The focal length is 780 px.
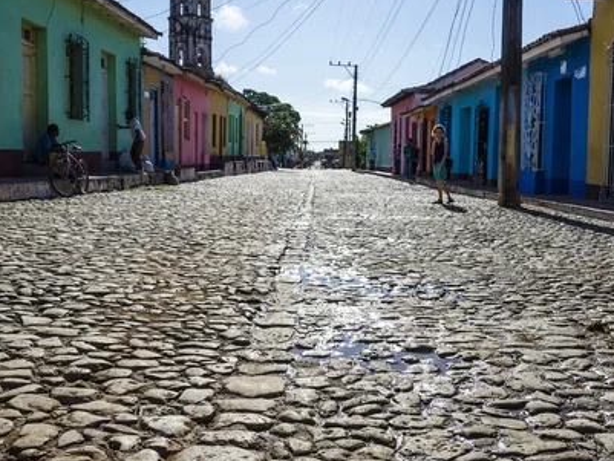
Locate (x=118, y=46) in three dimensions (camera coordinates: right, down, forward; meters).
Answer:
(-4.74, -4.62, 19.60)

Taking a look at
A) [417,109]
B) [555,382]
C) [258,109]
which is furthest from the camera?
[258,109]

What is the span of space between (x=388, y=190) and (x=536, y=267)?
13758mm

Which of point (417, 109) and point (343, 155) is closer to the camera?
point (417, 109)

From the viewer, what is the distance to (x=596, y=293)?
5.07m

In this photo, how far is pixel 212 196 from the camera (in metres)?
14.9

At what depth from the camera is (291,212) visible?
1175 centimetres

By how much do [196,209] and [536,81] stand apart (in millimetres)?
9696

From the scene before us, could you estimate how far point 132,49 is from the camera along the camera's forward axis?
68.5ft

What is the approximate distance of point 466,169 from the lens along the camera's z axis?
26233 mm

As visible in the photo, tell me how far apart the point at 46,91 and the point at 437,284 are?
1178 cm

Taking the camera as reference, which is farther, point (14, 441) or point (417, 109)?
point (417, 109)

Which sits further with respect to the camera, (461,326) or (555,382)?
(461,326)

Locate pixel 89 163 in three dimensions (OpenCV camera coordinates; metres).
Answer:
(-4.88, -1.51, 17.44)

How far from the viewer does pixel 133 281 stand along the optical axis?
5116 mm

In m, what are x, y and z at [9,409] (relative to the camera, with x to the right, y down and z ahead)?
(-0.99, 0.60, 2.58)

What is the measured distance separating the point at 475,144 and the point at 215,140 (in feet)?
46.4

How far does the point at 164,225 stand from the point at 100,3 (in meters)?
10.0

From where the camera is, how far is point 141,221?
9274 millimetres

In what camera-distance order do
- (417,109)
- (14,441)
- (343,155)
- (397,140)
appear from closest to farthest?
(14,441), (417,109), (397,140), (343,155)

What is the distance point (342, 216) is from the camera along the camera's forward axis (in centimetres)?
1103

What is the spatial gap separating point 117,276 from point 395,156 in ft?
118

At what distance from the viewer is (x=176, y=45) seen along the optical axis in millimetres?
43389
